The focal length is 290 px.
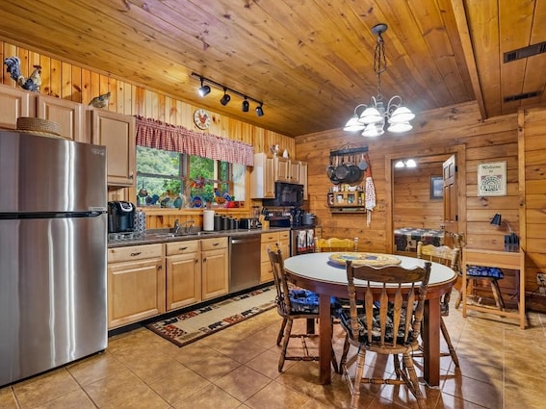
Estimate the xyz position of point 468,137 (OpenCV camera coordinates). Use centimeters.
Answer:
(268, -92, 399)

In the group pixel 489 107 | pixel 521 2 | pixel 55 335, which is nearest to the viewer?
pixel 521 2

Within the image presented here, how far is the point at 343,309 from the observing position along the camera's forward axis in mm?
2104

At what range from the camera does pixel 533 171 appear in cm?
333

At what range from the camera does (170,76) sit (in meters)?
3.21

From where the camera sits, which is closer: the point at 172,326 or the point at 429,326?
the point at 429,326

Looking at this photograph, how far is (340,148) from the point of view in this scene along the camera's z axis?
17.1 ft

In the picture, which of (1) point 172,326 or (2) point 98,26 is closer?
(2) point 98,26

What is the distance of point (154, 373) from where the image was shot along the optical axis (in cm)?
208

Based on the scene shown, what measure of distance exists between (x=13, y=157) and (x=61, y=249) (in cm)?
70

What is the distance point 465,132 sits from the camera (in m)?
4.02

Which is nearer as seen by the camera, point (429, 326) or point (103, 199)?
point (429, 326)

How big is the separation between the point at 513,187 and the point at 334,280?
10.6ft

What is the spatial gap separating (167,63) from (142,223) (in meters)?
1.74

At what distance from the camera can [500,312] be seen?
306cm

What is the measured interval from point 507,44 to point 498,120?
6.65ft

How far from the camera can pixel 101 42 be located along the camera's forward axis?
2.56 metres

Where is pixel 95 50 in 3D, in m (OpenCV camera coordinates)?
(-1.66, -1.44, 2.69)

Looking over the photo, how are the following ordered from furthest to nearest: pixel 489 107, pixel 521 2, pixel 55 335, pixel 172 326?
pixel 489 107, pixel 172 326, pixel 55 335, pixel 521 2

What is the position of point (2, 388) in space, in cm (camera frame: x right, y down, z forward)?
(-180, 123, 190)

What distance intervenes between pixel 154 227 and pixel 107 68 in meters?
1.82

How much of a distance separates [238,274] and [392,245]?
2.51 meters

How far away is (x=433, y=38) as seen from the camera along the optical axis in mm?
2501
